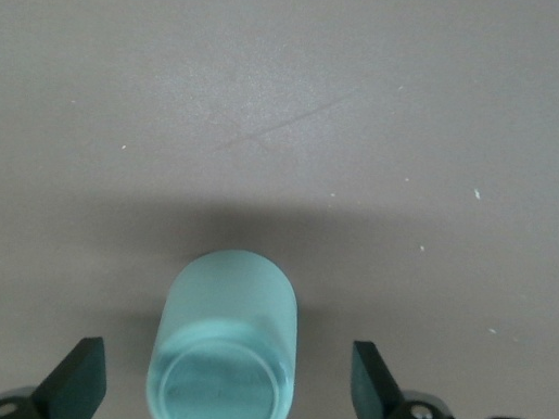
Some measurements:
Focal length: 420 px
Taking depth into account, what's the distance between the point at (x=40, y=286) and the cup at pixel (x=225, y=354)?

Approximately 14.0 centimeters.

The point at (x=465, y=134) from the point at (x=208, y=218), distance?

Approximately 14.8 centimeters.

Of the cup at pixel (x=225, y=354) and the point at (x=515, y=381), is the latter farther from the camera? Answer yes or no.

Yes.

please estimate depth for the point at (x=40, y=286)

Approximately 23.1 centimeters.

Is the point at (x=465, y=134) in excess of 13 centimeters from the lens? Answer yes or no.

Yes.

What's the range from the camera to the point at (x=208, y=218)?

Approximately 23.1 centimeters.

